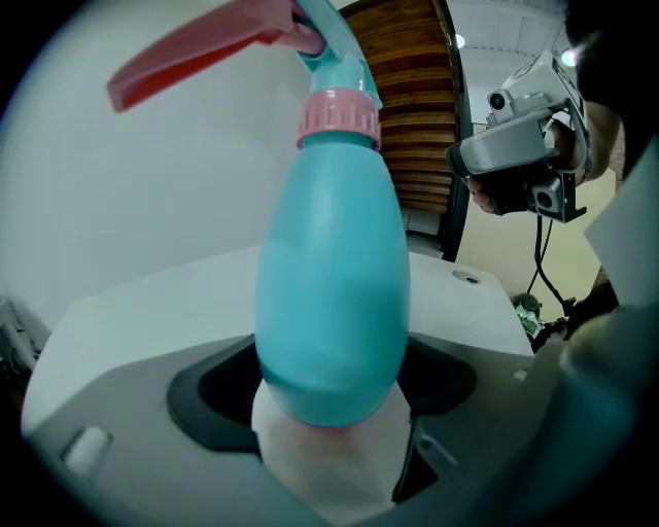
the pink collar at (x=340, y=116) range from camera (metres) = 0.072
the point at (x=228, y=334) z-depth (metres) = 0.141
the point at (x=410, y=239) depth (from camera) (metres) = 3.646
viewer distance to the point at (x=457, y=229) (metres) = 1.428
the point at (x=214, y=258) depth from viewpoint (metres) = 0.335
